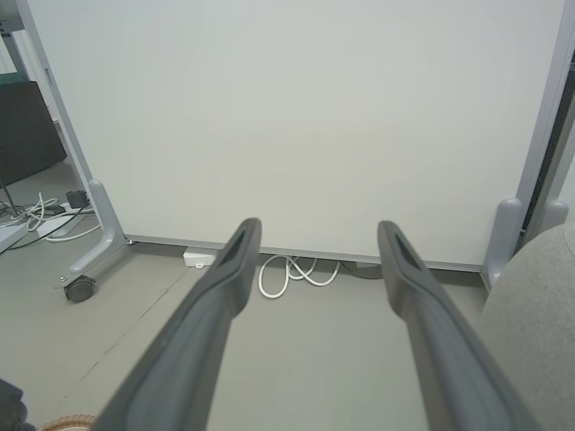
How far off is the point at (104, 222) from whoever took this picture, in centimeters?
84.8 cm
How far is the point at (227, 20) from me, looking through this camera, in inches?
20.3 in
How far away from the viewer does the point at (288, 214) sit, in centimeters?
67.7 cm
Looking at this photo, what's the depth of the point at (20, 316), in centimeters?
74.9 cm
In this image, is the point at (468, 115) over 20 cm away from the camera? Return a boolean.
true
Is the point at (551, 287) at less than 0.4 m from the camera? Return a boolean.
true
